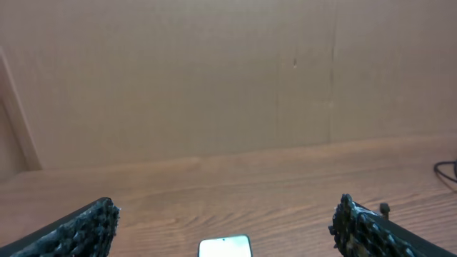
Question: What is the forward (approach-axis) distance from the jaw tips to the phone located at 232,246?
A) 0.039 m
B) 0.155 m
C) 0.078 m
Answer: B

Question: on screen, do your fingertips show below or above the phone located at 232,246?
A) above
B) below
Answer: A

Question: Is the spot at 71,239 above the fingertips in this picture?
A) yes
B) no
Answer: B

